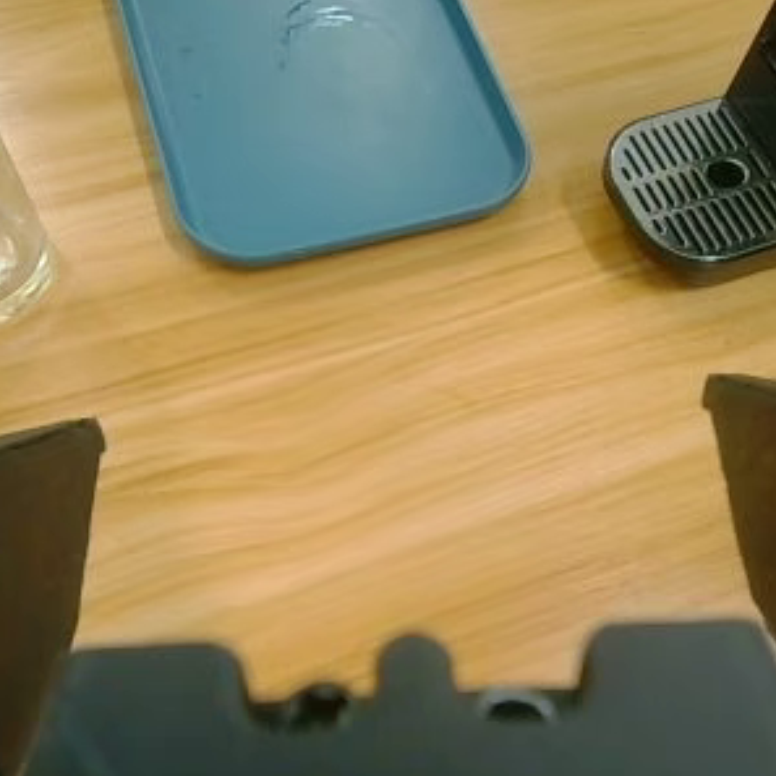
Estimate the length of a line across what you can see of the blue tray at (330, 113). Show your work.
Real span ≈ 17.1 cm
Edges: (147, 104), (468, 19)
Span in pixels = √((468 − 147)² + (104 − 19)²) = 332 px
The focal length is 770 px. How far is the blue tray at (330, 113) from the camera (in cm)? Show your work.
Depth = focal length × real span ÷ span in pixels = 770 × 17.1 ÷ 332 = 39.7 cm
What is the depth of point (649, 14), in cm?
42.3
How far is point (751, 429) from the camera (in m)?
0.10
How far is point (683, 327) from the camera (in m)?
0.35
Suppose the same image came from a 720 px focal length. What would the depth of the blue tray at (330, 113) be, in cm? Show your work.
Depth = focal length × real span ÷ span in pixels = 720 × 17.1 ÷ 332 = 37.1 cm
